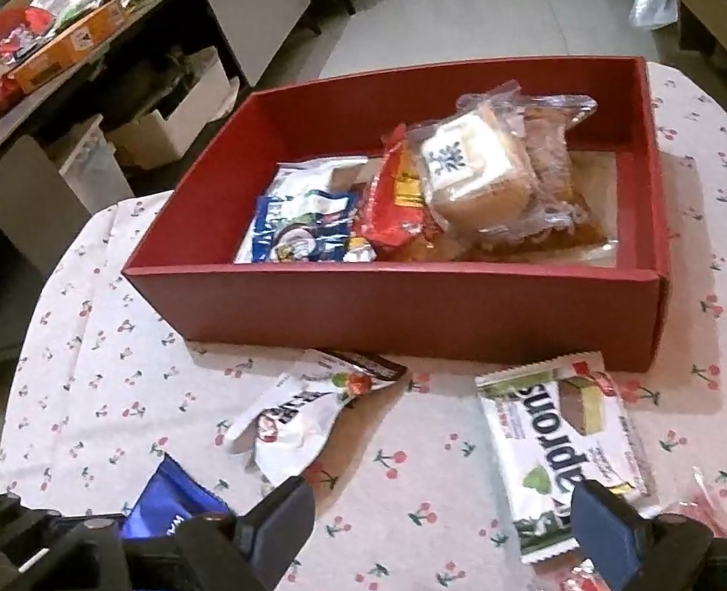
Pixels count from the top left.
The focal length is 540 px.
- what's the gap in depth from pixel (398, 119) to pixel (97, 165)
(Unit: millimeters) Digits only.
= 348
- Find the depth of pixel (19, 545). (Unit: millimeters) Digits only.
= 187
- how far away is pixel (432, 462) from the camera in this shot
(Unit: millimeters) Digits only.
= 236
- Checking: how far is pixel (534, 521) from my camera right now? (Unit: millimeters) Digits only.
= 189
